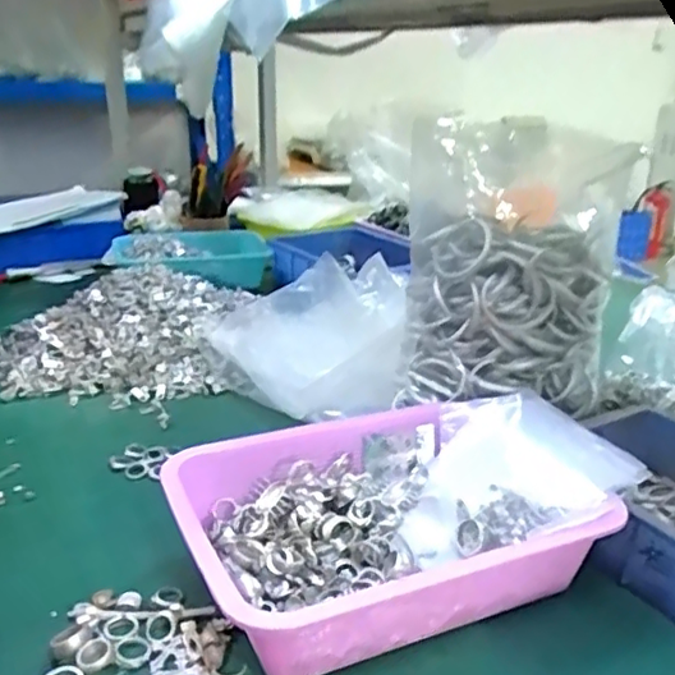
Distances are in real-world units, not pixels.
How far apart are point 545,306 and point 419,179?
0.203 m

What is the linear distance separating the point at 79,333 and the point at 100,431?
208 mm

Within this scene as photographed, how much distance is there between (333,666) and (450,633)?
0.309 ft

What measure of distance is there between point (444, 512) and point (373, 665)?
0.133 meters

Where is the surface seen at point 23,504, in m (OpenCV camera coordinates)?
(-0.282, 0.150, 0.645)

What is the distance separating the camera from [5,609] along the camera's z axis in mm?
510

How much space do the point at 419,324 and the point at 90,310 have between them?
46.3 cm

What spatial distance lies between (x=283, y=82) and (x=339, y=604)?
8.292 feet

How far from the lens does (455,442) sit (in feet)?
2.135

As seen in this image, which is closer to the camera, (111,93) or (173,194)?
(173,194)

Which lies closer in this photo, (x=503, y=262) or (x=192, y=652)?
(x=192, y=652)

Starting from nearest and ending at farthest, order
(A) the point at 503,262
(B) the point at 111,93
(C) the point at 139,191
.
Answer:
(A) the point at 503,262, (C) the point at 139,191, (B) the point at 111,93

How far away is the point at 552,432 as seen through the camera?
1.982 ft

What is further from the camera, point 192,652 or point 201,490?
point 201,490

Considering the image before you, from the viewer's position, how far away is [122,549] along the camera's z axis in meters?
0.590

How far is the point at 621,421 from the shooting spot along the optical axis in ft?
2.268

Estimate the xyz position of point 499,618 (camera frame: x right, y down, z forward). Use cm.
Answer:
(11.8, 20.4, 51.4)

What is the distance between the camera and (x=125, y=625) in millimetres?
493

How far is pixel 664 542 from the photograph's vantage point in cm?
51.2

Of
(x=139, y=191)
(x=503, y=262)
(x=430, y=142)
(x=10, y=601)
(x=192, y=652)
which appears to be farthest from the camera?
(x=139, y=191)

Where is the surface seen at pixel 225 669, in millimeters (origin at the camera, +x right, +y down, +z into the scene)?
(-73, 216, 462)

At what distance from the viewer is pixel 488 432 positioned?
63.3cm

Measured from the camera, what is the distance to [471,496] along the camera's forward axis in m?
0.598
